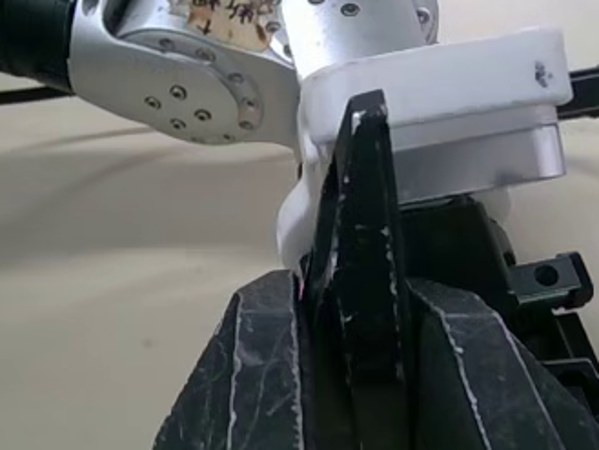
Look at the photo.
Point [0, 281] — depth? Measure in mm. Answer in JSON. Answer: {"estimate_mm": 251}
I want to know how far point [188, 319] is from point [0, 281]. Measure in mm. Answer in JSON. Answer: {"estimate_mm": 73}
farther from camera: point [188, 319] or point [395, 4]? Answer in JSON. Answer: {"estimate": "point [188, 319]"}
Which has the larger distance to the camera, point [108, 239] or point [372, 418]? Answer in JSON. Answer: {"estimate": "point [108, 239]"}
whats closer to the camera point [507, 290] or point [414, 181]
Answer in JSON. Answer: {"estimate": "point [414, 181]"}
